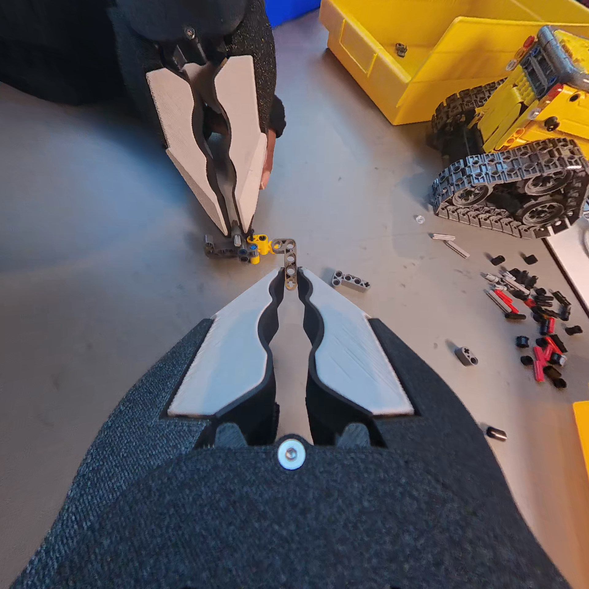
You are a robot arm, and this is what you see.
point (437, 147) distance from lens	30.6 centimeters.
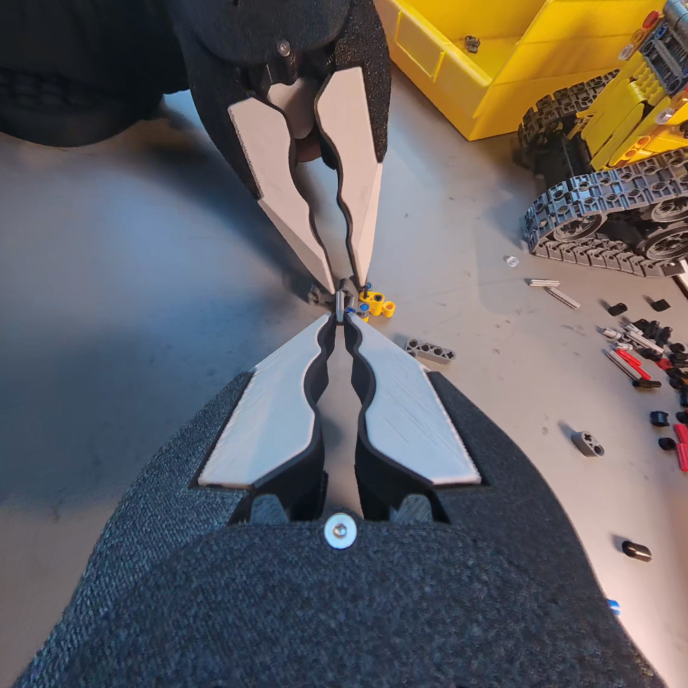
point (152, 12) distance from lens	19.4 centimeters.
